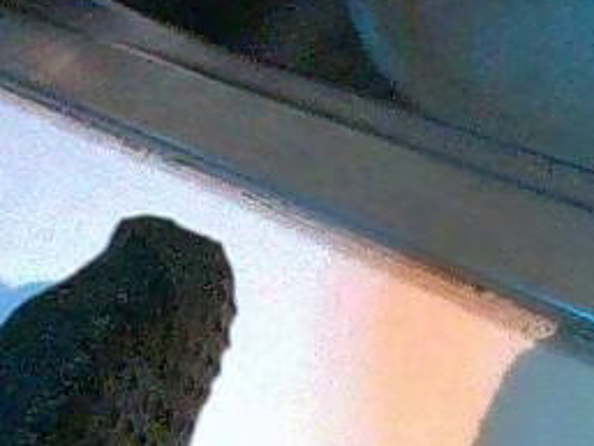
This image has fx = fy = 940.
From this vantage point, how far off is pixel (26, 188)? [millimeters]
Around 186 millimeters.
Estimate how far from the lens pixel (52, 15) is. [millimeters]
Around 217 millimeters.
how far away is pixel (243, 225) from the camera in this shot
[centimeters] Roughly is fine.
Around 16 centimeters.
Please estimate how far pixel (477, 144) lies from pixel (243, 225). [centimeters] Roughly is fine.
Around 4 centimeters.
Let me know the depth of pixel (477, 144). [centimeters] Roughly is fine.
Around 16 centimeters.
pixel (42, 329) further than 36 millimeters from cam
Yes.
